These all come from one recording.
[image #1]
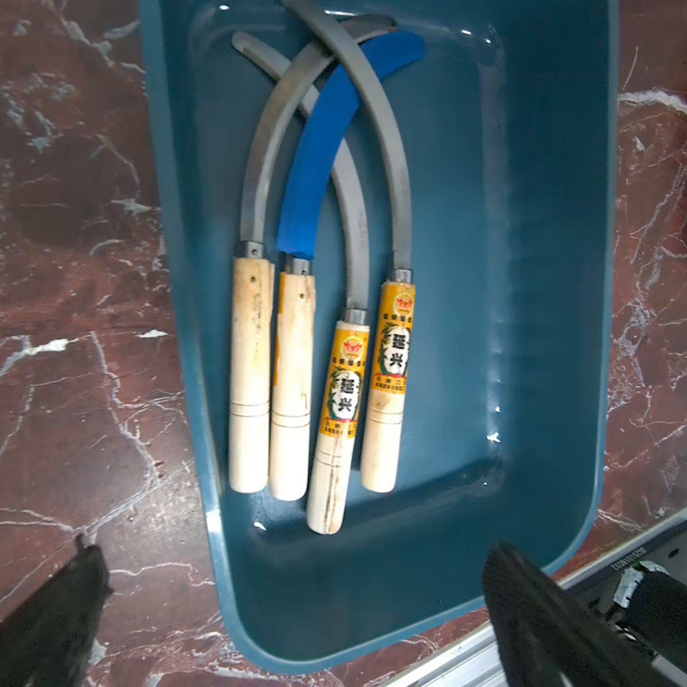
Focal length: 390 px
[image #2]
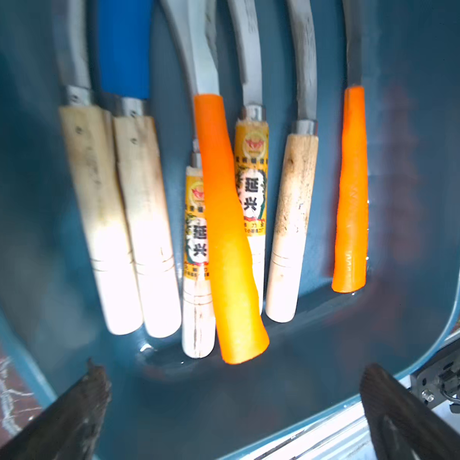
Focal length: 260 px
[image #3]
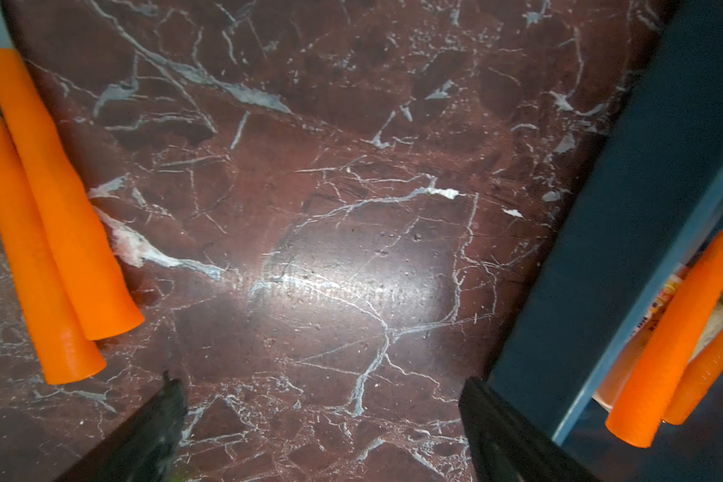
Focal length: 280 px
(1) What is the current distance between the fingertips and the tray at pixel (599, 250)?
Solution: 16.9 centimeters
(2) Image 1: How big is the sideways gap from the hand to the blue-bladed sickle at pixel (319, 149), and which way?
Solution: right by 1.3 centimeters
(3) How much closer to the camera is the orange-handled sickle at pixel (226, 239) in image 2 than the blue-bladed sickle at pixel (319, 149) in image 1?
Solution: 7.8 centimeters
